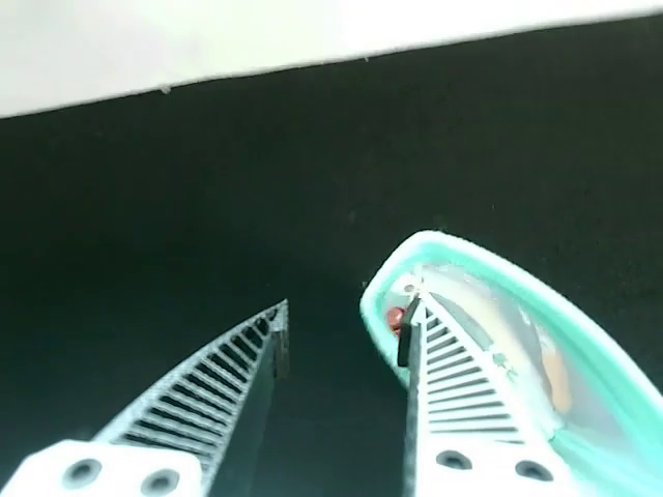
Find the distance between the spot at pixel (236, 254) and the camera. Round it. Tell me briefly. 34cm or so.
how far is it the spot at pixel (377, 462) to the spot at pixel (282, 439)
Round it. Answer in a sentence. It comes to 6cm.
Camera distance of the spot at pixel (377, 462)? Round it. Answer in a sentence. It's roughly 30cm from the lens.
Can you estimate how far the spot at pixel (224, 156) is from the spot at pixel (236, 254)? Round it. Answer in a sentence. That's roughly 8cm.
